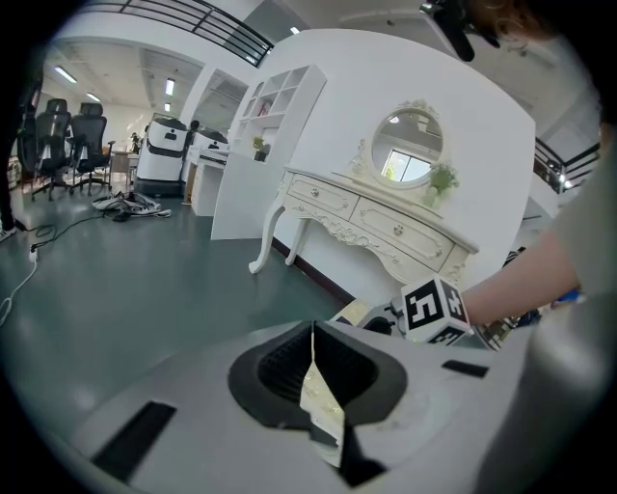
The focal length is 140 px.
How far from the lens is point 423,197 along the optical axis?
2.234 feet

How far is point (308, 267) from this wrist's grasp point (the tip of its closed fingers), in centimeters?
116.9

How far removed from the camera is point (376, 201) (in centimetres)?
52.9

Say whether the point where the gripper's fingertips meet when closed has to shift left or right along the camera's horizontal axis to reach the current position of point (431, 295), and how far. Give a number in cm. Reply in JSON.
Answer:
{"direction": "right", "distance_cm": 14.0}

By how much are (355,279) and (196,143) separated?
2.71 m

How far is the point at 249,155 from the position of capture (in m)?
1.51

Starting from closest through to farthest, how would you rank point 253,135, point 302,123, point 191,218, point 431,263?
point 431,263 → point 302,123 → point 191,218 → point 253,135

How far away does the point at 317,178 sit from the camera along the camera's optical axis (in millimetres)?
654

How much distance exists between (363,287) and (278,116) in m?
1.71

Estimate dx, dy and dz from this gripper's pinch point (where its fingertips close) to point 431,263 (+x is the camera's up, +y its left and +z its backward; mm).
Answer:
(-6, -422, -309)

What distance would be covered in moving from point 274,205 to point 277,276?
550 mm

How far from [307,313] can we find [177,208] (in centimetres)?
187.3

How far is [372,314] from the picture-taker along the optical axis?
0.24 m

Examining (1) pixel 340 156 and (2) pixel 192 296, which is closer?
(2) pixel 192 296

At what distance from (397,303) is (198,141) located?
272.1 cm

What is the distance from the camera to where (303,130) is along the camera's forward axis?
121.0cm

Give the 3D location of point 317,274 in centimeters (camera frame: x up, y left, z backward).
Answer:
(-23.7, -7.4, -122.5)

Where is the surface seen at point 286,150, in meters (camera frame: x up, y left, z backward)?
(0.925, 0.211, -1.225)

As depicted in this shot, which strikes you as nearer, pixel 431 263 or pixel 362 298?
pixel 431 263

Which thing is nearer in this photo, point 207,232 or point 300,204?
point 300,204

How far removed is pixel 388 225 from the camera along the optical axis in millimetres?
505

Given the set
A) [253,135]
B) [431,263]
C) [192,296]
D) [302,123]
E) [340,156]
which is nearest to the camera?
[431,263]

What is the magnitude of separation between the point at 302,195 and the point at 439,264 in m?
0.67

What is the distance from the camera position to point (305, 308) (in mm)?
914

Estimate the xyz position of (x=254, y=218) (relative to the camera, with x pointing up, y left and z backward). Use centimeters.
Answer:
(28.3, 53.8, -138.3)

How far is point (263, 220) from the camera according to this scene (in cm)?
147.8

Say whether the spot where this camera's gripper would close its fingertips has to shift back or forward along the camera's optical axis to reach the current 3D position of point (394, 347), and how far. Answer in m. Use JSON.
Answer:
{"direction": "back", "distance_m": 0.050}
